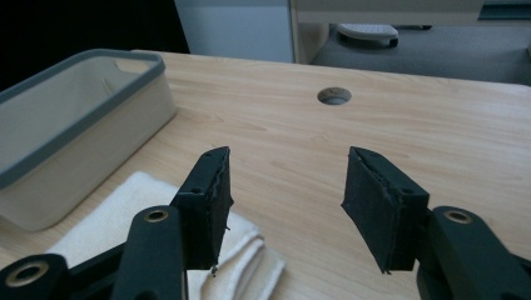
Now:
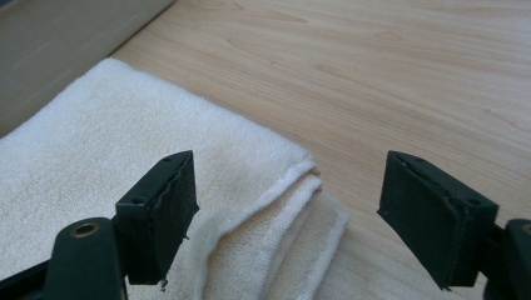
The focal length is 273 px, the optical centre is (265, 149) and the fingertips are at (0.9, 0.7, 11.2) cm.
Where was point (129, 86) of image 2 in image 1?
[153, 191]
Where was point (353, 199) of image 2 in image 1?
[292, 252]
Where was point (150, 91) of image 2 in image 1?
[166, 194]
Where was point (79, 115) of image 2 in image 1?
[124, 210]
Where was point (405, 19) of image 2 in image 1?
[330, 126]
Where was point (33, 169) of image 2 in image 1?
[100, 244]
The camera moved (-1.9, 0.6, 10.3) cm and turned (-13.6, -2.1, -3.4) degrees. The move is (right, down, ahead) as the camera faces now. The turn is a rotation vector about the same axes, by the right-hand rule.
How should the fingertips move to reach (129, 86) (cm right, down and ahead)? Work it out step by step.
In image 1: (153, 191)
Lens distortion: small
With the camera's turn undone = (153, 191) rotated by (13.6, 2.1, 3.4) degrees = (165, 119)
Shift in x = 165 − 129 = 36 px
Pixels from centre = 165 − 265 = -100 px
Depth = (focal length × move right − pixels from centre × move ahead) / shift = (273 × (-1.9) − (-100) × 10.3) / 36 = (-518.7 − (-1030)) / 36 = 511.3 / 36 = 14.2 cm
Right of the camera = (x − centre x) × depth / focal length = (129 − 265) × 14.2 / 273 = -7.1 cm
Down from the camera = (y − centre y) × depth / focal length = (86 − 149) × 14.2 / 273 = -3.3 cm
From the fingertips = (right, down, depth) − fingertips = (-7.1, -3.3, 14.2) − (0.9, 0.7, 11.2) = (-8.0, -4.0, 3.0) cm
Would closing now pinch that exact spot? no
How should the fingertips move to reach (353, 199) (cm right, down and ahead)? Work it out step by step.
In image 1: (292, 252)
Lens distortion: small
With the camera's turn undone = (292, 252) rotated by (13.6, 2.1, 3.4) degrees = (296, 185)
Shift in x = 296 − 353 = -57 px
Pixels from centre = 296 − 265 = 31 px
Depth = (focal length × move right − pixels from centre × move ahead) / shift = (273 × (-1.9) − 31 × 10.3) / (-57) = (-518.7 − 319.3) / (-57) = -838 / (-57) = 14.7 cm
Right of the camera = (x − centre x) × depth / focal length = (353 − 265) × 14.7 / 273 = 4.7 cm
Down from the camera = (y − centre y) × depth / focal length = (199 − 149) × 14.7 / 273 = 2.7 cm
From the fingertips = (right, down, depth) − fingertips = (4.7, 2.7, 14.7) − (0.9, 0.7, 11.2) = (3.8, 2.0, 3.5) cm
Would closing now pinch that exact spot? no
